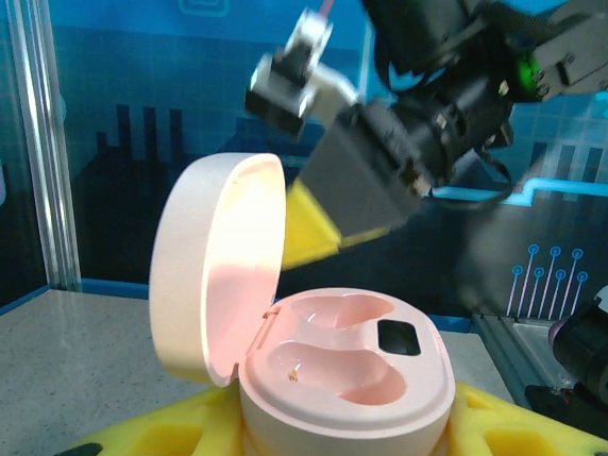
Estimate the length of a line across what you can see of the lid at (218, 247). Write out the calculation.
Real size ≈ 4.1 cm
Edge pixels: (196, 381), (234, 155)
Size in the image = sqrt((234 - 196)^2 + (381 - 155)^2) = 229 px
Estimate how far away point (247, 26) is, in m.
0.609
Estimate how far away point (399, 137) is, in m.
0.210
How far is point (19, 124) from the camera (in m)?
0.628
